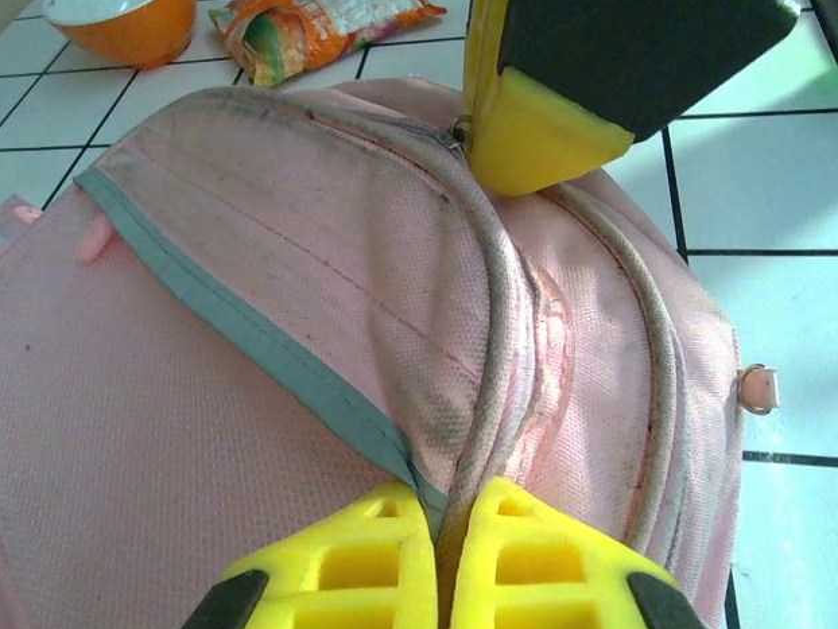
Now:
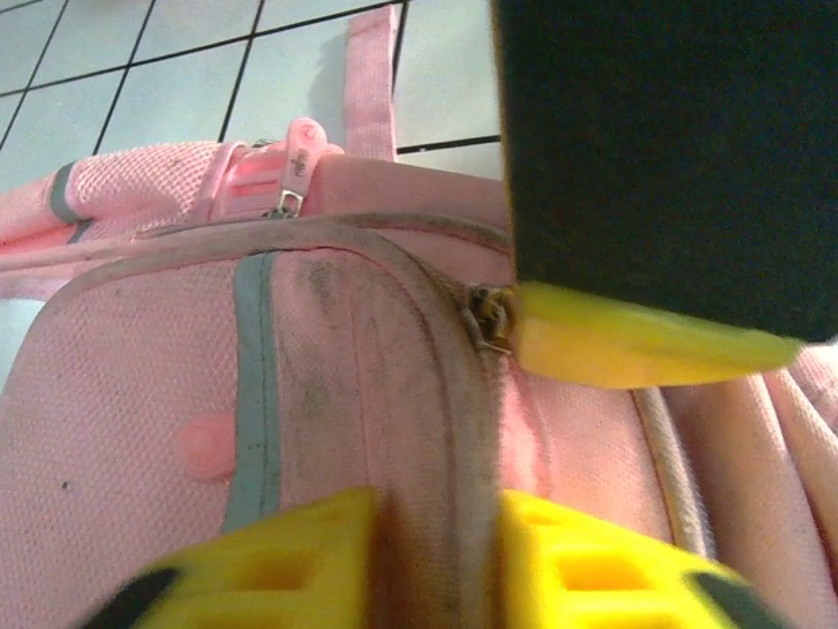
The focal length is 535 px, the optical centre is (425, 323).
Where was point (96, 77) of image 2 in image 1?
[52, 151]
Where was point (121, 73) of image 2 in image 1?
[77, 151]
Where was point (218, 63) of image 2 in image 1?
hidden
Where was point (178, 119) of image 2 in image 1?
hidden
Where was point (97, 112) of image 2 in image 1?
[47, 181]
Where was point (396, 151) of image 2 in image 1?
hidden
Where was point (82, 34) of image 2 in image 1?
[46, 112]
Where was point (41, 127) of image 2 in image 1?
out of view
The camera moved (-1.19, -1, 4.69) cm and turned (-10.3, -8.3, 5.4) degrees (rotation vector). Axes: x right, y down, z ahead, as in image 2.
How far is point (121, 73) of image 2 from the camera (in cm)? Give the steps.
In image 1: (77, 151)
Lens distortion: small
Without the rotation = (77, 151) rotated by (10.3, 8.3, -5.4) degrees = (141, 88)
Parallax in x = 141 - 121 = 20 px
Pixels from centre = 141 - 425 = -284 px
Depth = (focal length * move right - pixels from centre * move ahead) / parallax = (535 * (-1.19) - (-284) * 4.69) / 20 = (-636.65 - (-1331.96)) / 20 = 695.31 / 20 = 34.8 cm
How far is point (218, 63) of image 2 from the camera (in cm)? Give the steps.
In image 1: hidden, so can't triangulate
Estimated depth ≈ 31.7 cm
